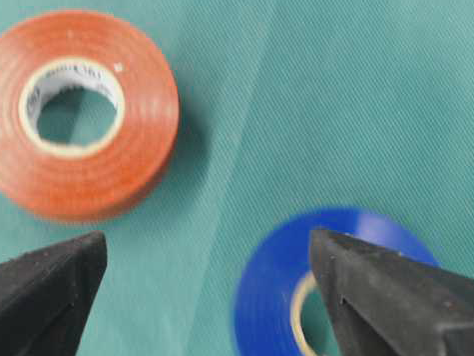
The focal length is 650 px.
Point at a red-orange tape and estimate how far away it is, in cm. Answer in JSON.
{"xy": [57, 51], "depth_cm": 22.5}
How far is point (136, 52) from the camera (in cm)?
22.7
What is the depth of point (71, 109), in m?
0.242
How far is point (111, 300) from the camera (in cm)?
22.6
